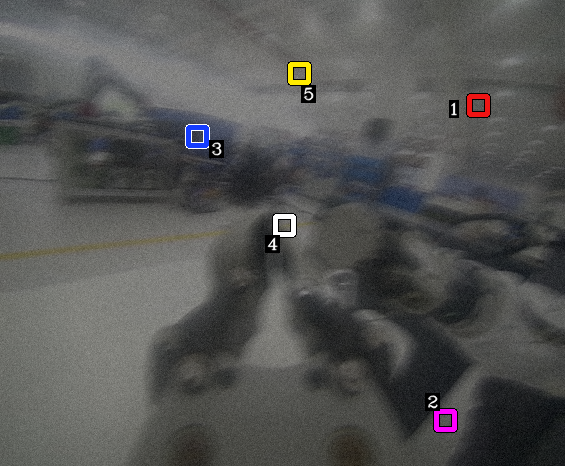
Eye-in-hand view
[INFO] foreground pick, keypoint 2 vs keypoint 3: Keypoint 2.
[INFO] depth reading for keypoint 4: 12.2 ft.
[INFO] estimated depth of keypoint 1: 21.6 ft.
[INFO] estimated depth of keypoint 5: 24.4 ft.
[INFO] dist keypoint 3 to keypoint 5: 22.1 ft.
